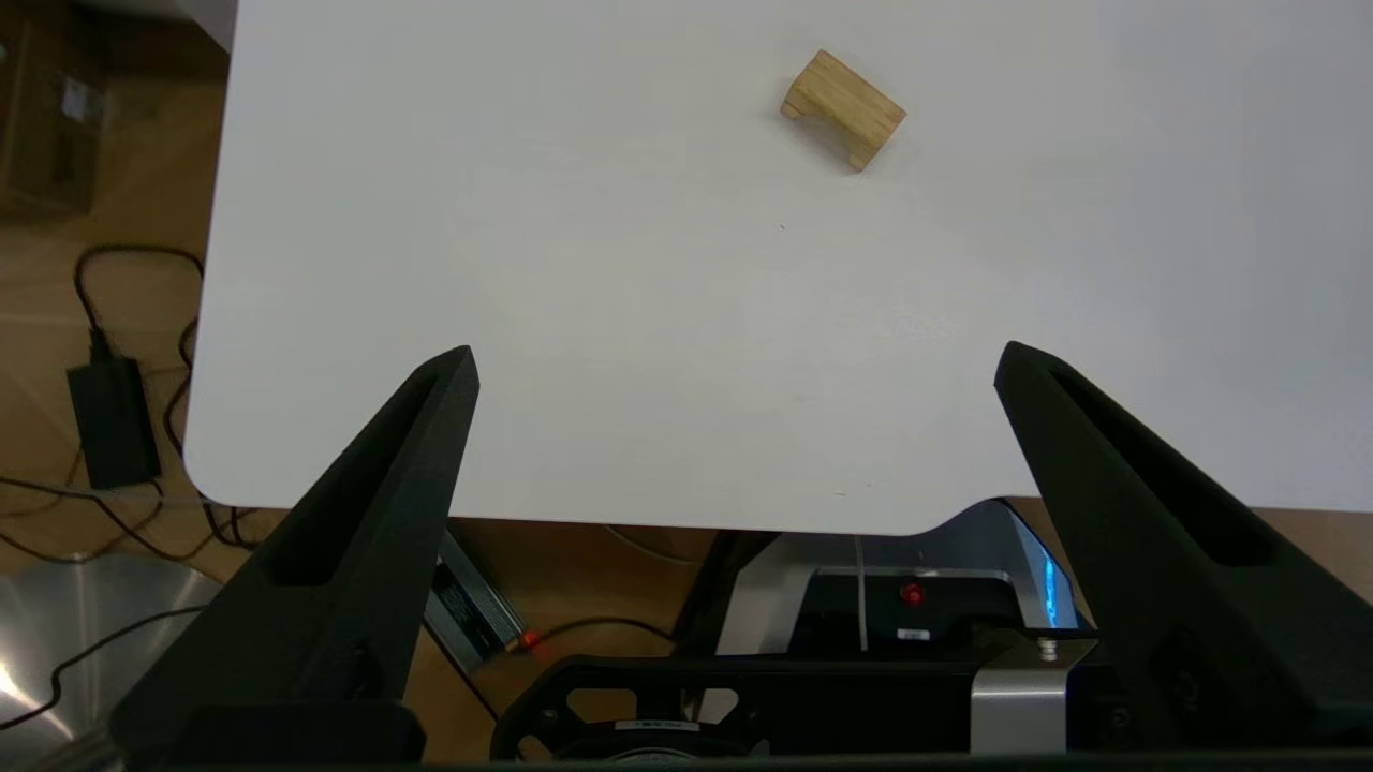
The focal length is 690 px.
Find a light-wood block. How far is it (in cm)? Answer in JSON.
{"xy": [831, 94], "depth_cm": 37.3}
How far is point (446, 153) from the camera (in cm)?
38.0
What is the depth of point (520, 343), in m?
0.38
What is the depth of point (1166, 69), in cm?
42.6
